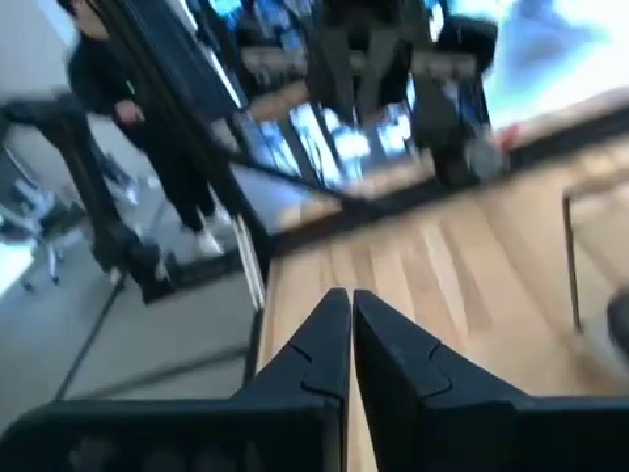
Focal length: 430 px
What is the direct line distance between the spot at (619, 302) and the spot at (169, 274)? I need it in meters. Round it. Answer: 0.81
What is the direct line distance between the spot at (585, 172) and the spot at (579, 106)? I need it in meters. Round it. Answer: 0.18
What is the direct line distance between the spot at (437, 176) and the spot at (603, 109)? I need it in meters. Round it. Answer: 0.29
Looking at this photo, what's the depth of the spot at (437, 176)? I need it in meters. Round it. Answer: 0.73
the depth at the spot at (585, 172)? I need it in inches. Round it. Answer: 24
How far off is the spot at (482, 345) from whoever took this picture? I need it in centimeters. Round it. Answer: 47
